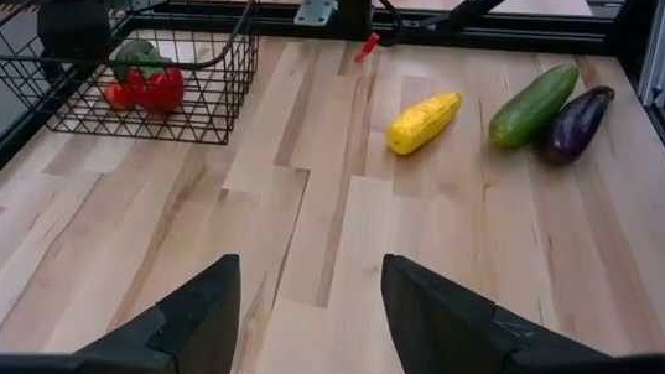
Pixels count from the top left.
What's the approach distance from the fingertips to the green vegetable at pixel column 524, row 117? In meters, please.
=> about 0.326 meters
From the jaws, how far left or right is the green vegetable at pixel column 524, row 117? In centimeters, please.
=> 24.9 centimeters right
